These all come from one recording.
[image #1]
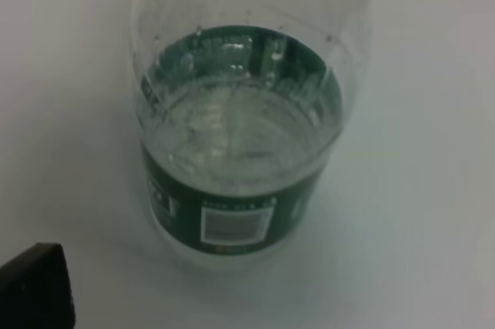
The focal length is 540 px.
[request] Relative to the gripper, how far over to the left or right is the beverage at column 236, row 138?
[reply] 0.9 in left
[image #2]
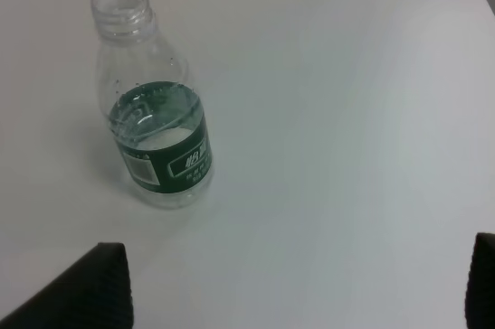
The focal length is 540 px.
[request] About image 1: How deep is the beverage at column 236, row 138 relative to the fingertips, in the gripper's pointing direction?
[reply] 3.7 in
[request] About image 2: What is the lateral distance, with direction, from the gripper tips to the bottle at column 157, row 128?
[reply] 3.2 in left
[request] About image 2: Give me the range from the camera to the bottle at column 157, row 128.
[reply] 12.9 in
